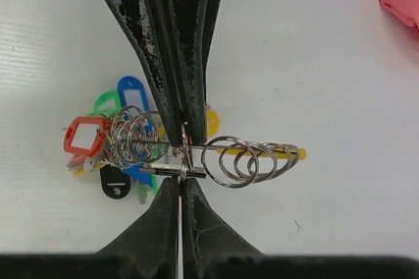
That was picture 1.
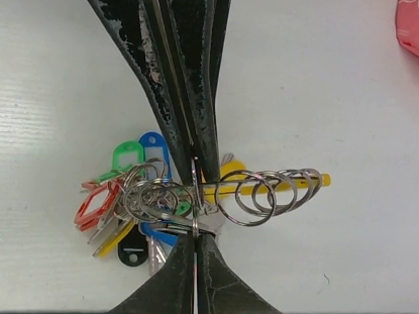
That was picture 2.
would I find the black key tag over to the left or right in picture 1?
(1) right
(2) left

(2) left

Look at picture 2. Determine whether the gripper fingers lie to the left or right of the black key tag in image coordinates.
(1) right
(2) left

(1) right

